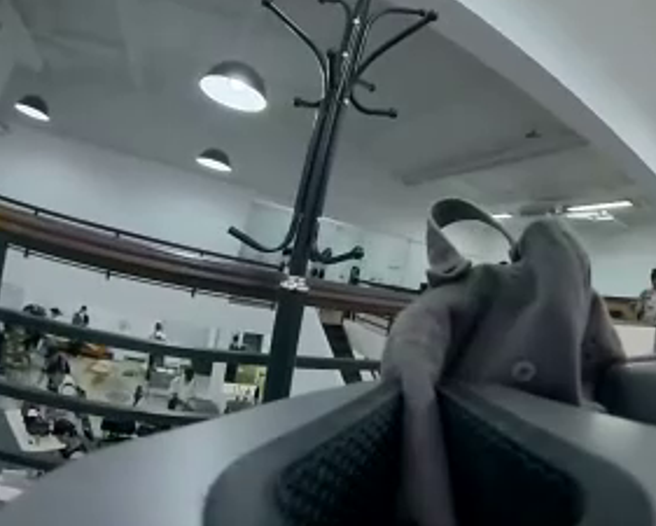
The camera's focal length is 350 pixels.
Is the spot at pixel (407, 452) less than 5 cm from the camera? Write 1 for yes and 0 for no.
0
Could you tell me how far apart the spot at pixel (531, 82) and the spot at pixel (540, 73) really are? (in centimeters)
9
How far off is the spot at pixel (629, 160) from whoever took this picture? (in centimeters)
188
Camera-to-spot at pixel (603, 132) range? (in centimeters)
167
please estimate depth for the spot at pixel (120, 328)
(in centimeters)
591
